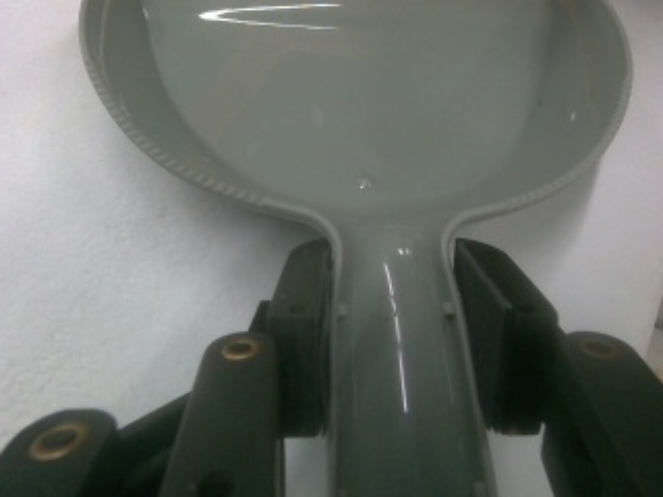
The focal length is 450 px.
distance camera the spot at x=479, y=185 Close to 15.6 cm.
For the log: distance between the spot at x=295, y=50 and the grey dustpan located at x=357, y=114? Around 4.1 cm.
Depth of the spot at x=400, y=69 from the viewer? I'd say 18.2 cm.
